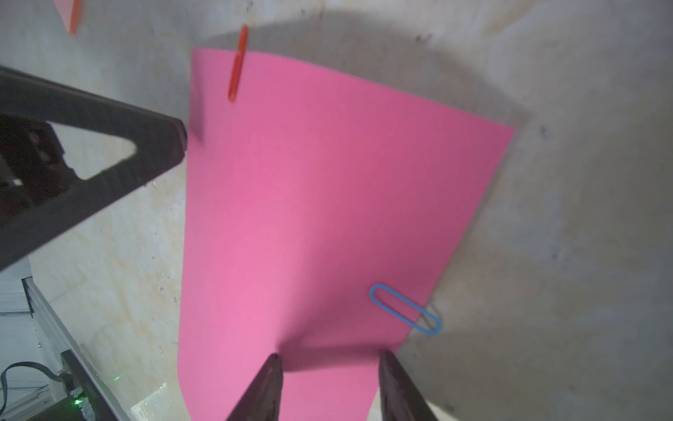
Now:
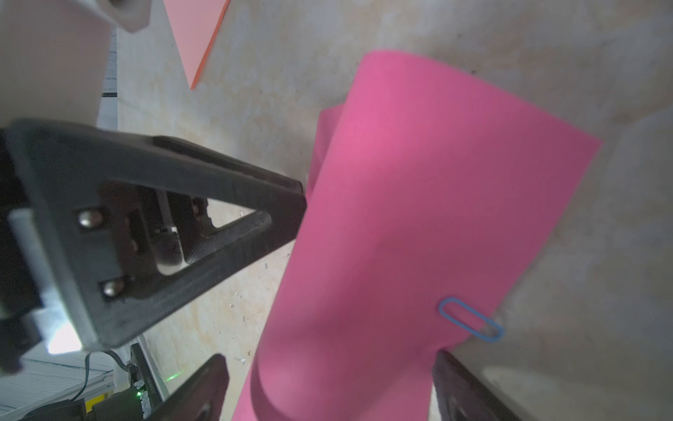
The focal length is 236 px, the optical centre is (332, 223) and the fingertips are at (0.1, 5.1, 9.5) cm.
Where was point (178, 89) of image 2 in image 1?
[55, 36]
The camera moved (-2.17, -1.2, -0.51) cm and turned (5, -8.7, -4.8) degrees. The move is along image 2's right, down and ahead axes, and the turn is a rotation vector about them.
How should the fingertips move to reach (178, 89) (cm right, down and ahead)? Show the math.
In image 1: (55, 36)
Lens distortion: small
Without the rotation = (55, 36) rotated by (-5, 8.7, 4.8) degrees = (152, 73)
Shift in x = 152 − 178 = -26 px
Pixels from centre = 152 − 332 = -180 px
Depth = (focal length × move right − pixels from centre × move ahead) ÷ shift = (236 × (-2.17) − (-180) × (-0.51)) ÷ (-26) = (-512.12 − 91.8) ÷ (-26) = -603.92 ÷ (-26) = 23.2 cm
Right of the camera ≈ -15.2 cm
Down from the camera ≈ -12.3 cm
From the fingertips = (right, down, depth) − fingertips = (-15.2, -12.3, 23.2) − (0.1, 5.1, 9.5) = (-15.3, -17.4, 13.7) cm
Between the fingers? no
